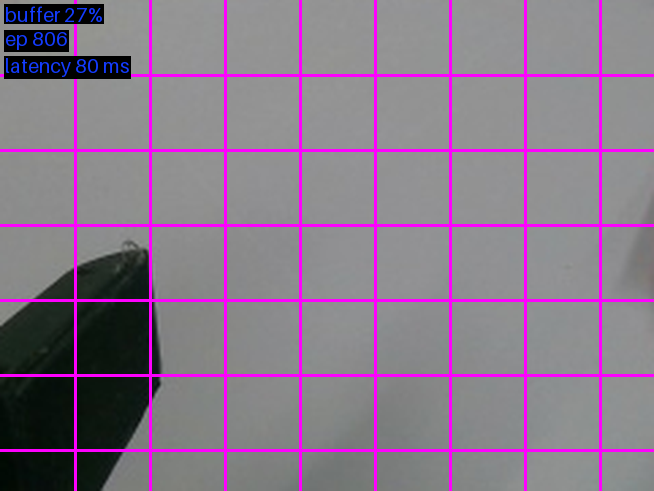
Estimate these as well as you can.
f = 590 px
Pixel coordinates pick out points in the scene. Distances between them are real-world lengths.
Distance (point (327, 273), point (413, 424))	2.4 in
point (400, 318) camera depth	7.4 in
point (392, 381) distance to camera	6.9 in
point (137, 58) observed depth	11.6 in
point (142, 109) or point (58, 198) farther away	point (142, 109)
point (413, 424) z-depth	6.5 in
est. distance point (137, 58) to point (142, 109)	1.8 in
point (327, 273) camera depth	8.0 in
